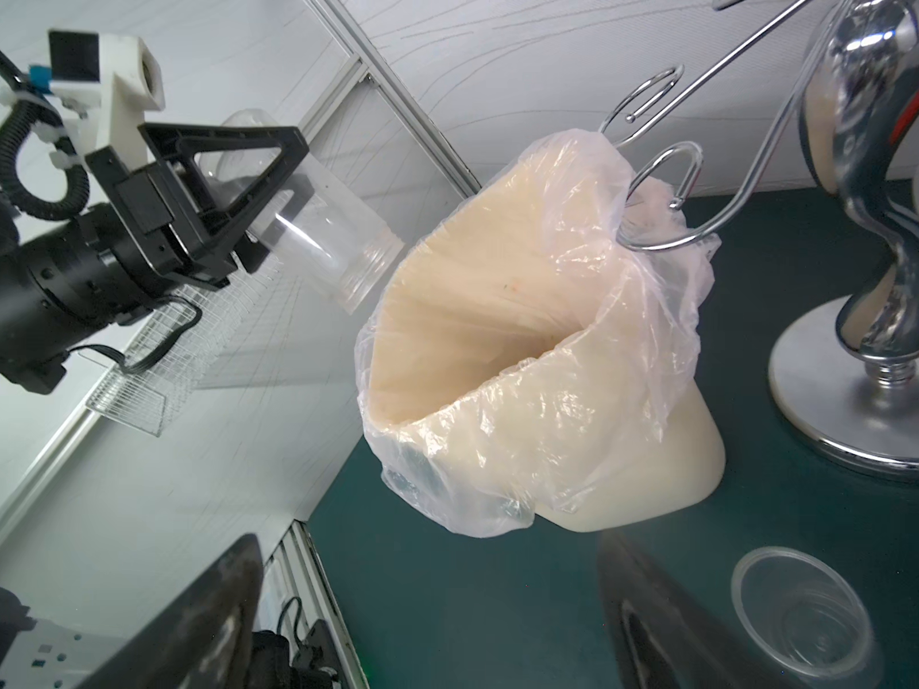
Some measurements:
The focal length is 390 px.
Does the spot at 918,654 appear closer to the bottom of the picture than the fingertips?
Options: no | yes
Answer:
yes
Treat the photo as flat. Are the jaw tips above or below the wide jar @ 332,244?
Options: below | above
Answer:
below
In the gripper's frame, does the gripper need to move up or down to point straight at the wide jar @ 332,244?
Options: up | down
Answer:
up
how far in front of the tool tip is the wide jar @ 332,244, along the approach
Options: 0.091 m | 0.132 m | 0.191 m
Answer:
0.191 m
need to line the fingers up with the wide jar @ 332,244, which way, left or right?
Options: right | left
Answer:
left
